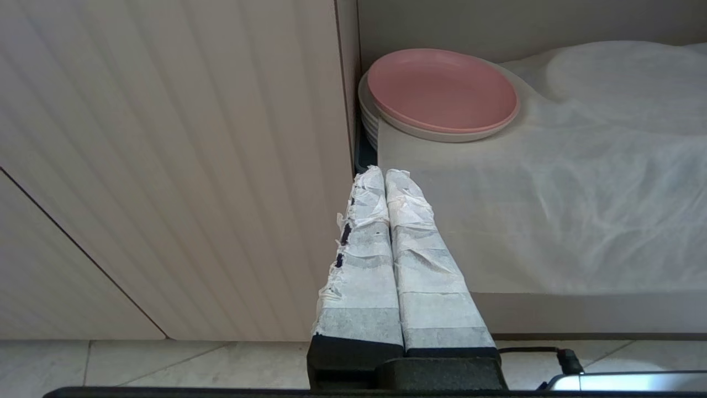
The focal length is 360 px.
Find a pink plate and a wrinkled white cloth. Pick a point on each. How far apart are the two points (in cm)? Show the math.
Pink plate: pixel (440, 90), depth ≈ 49.6 cm
Wrinkled white cloth: pixel (568, 198), depth ≈ 41.8 cm
Offset in the image plane ≈ 19.9 cm
Depth offset = 49.6 - 41.8 = 7.8 cm
Total distance = √(offset in the image plane² + depth offset²) = √(19.9² + 7.8²) = 21.4 cm
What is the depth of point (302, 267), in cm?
49.8
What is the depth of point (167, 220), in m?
0.44
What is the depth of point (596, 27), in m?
0.61
